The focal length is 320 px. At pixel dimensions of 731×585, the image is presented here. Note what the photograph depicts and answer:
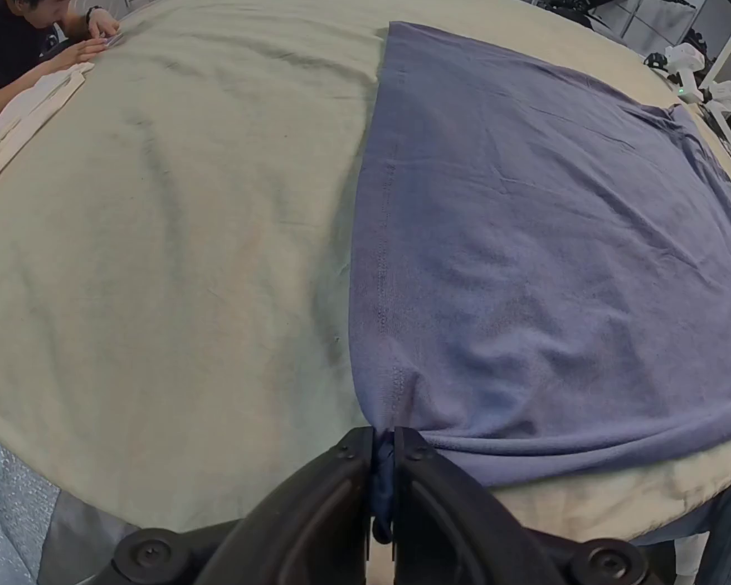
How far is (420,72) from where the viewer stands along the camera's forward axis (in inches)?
10.14

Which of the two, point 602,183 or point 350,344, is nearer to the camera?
point 350,344

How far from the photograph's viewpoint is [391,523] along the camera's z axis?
0.08 m

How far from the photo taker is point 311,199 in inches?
7.09

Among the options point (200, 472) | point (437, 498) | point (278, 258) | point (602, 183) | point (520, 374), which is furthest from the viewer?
point (602, 183)

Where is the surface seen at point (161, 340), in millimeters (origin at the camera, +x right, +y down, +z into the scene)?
(-105, 24, 140)

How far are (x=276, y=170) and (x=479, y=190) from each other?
132mm

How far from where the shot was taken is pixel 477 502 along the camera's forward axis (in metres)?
0.06

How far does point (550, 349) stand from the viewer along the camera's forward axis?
14.4 cm

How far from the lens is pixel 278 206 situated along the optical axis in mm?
177

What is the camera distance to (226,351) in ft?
0.46

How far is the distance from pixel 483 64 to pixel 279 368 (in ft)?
1.22

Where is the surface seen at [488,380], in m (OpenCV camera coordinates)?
(0.057, 0.041, 0.136)

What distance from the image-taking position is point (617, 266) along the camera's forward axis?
174 mm

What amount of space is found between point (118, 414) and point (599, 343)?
10.44 inches

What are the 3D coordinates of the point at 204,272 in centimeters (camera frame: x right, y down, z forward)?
(-8.7, -1.1, 15.7)

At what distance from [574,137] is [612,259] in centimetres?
14.4

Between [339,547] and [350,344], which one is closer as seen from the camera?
[339,547]

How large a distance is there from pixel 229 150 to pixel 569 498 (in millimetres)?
300

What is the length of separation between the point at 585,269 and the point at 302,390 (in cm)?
18.4

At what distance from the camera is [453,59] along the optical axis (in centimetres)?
28.2

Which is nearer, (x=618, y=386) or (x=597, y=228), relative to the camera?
(x=618, y=386)

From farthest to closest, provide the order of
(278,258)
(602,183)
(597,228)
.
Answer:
1. (602,183)
2. (597,228)
3. (278,258)
